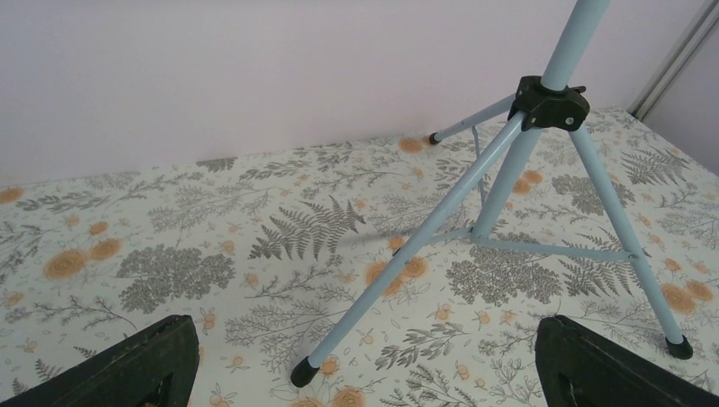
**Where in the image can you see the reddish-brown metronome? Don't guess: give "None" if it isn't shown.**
None

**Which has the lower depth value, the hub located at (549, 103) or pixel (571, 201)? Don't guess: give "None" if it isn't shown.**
the hub located at (549, 103)

